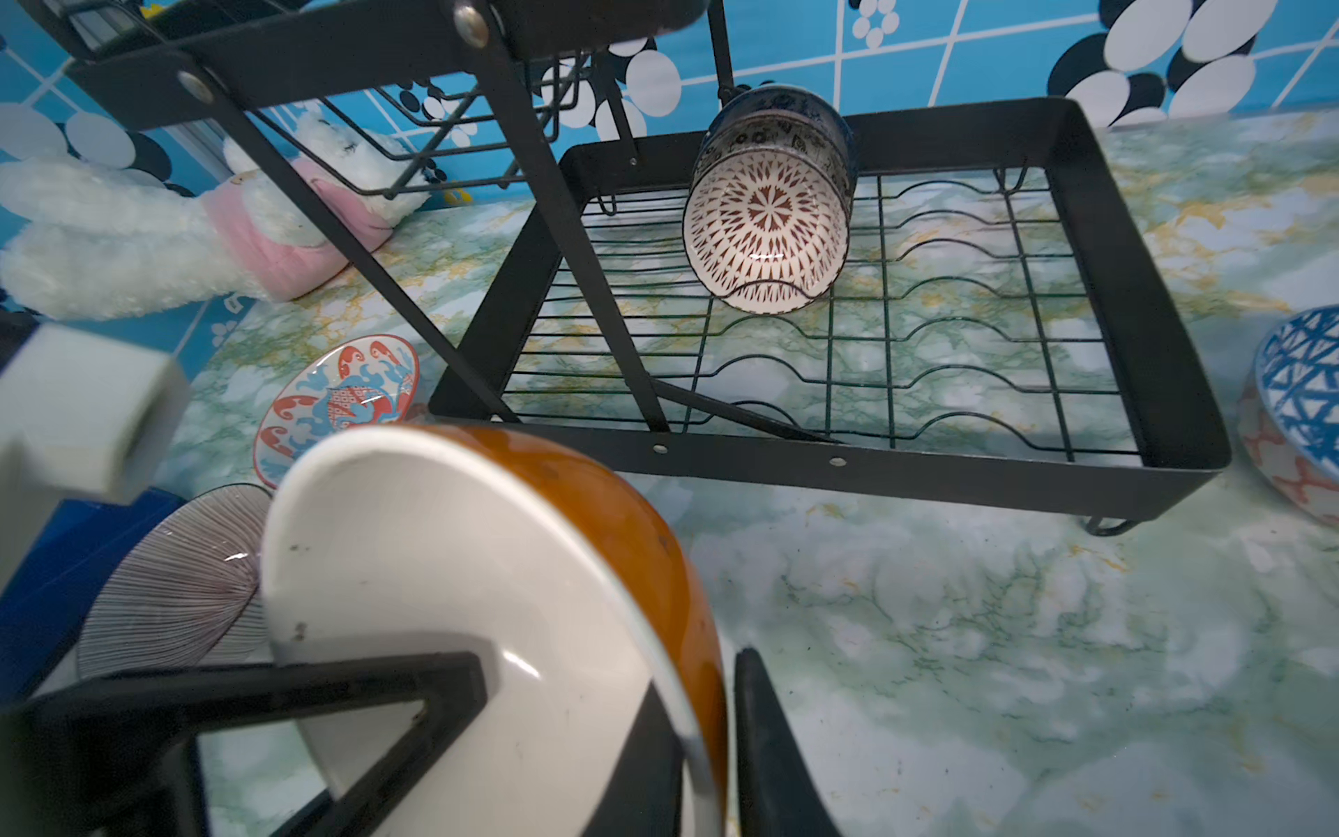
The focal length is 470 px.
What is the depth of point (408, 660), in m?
0.13
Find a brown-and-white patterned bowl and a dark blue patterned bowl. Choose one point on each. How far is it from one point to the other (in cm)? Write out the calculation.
Brown-and-white patterned bowl: pixel (765, 238), depth ≈ 34.2 cm
Dark blue patterned bowl: pixel (782, 100), depth ≈ 31.4 cm
Offset across the image ≈ 7.8 cm
Depth offset = 34.2 − 31.4 = 2.8 cm
Distance = √(offset across the image² + depth offset²) = √(7.8² + 2.8²) = 8.3 cm
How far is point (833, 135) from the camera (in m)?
0.31
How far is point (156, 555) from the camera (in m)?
0.31
